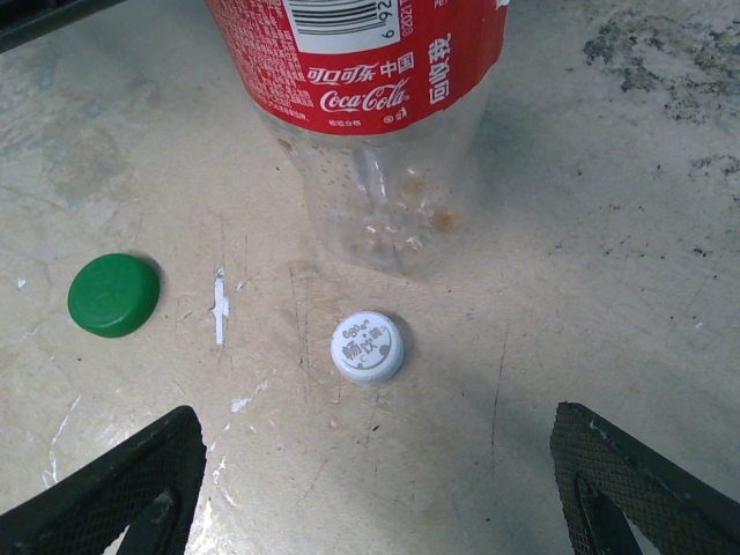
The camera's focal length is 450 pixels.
If this photo were cut into a left photo and a right photo, which one, left or right, would the dark green round plastic cap at column 112, row 296 mostly fit into? Format: JSON
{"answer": "left"}
A list of the two items meant to run from right to left was accidentally written left to right. Which item heads that mistaken list, the dark green round plastic cap at column 112, row 296 or the white round plastic cap at column 368, row 345? Format: JSON
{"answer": "the dark green round plastic cap"}
